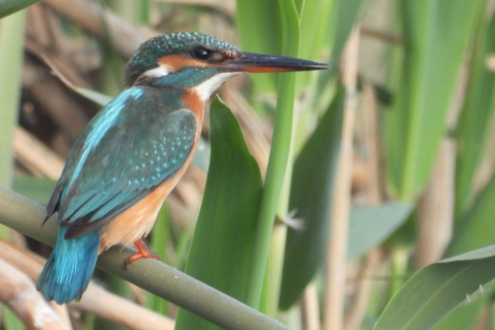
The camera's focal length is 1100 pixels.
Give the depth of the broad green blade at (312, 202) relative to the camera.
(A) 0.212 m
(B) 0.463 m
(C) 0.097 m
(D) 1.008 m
(B)
